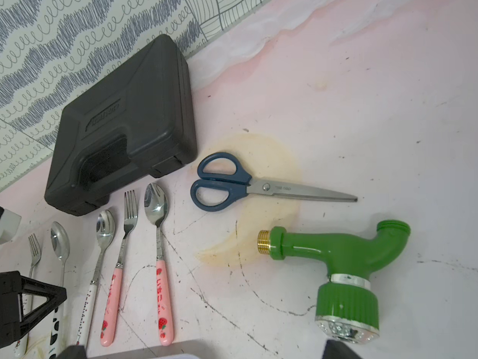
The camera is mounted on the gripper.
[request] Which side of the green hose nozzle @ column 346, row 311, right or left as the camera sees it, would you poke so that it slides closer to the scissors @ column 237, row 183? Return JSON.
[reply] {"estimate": "right"}
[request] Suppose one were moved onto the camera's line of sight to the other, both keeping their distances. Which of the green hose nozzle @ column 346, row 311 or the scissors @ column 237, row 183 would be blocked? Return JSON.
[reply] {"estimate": "the scissors"}
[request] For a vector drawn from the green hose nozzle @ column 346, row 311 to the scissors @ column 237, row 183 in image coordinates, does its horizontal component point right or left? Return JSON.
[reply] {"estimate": "left"}
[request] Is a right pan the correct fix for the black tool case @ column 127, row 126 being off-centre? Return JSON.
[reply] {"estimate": "no"}
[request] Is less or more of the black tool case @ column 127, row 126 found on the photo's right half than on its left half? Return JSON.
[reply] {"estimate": "less"}
